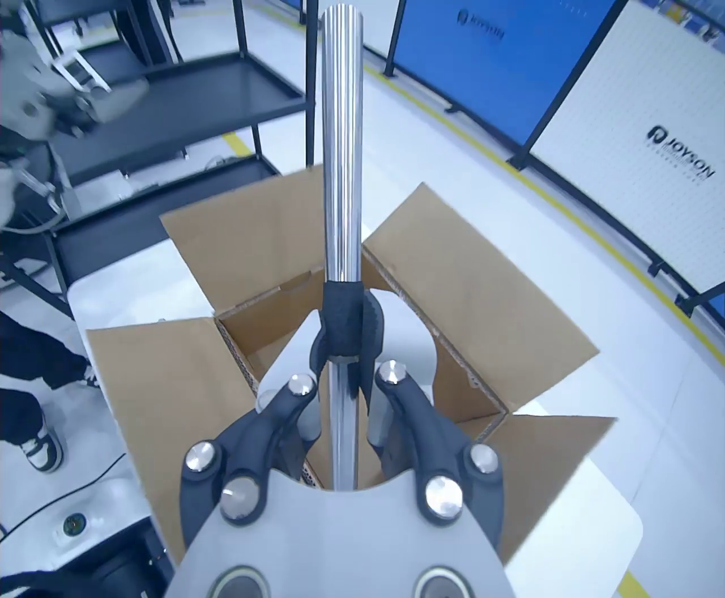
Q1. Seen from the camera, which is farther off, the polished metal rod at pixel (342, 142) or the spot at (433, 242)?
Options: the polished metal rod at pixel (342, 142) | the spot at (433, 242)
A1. the spot at (433, 242)

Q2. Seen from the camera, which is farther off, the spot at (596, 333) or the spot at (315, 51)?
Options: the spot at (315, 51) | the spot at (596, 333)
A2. the spot at (596, 333)

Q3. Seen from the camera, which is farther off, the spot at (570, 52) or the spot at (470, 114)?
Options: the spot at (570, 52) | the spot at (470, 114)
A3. the spot at (470, 114)

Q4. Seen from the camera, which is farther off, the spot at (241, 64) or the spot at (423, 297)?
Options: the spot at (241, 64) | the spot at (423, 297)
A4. the spot at (241, 64)

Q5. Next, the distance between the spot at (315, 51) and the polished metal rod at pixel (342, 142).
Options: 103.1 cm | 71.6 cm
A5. 71.6 cm

